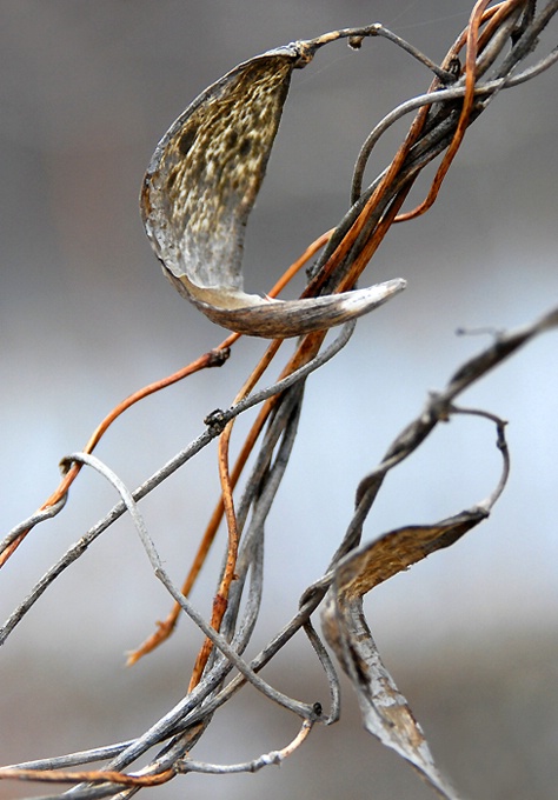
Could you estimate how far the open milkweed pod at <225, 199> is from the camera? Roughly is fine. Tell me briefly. Depth: 198 mm.
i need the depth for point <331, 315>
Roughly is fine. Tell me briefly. Point <331, 315> sits about 170 mm away.
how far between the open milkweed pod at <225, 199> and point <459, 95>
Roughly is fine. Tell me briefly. ~41 mm
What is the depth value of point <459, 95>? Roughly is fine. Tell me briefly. Estimated at 180 mm.
